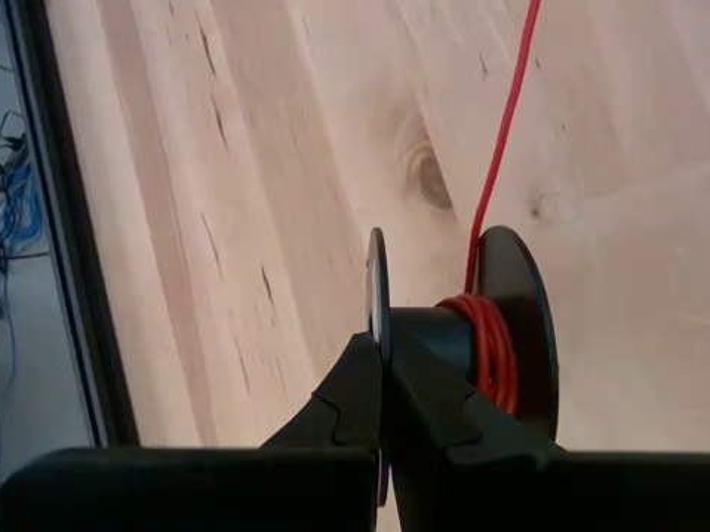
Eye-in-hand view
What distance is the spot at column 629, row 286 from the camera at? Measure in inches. 6.6
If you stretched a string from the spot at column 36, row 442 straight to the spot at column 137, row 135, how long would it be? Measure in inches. 73.7
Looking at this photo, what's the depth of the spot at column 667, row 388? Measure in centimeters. 16.2
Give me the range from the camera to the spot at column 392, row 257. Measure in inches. 8.2
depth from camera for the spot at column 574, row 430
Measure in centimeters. 17.6
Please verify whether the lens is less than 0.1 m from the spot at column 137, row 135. No
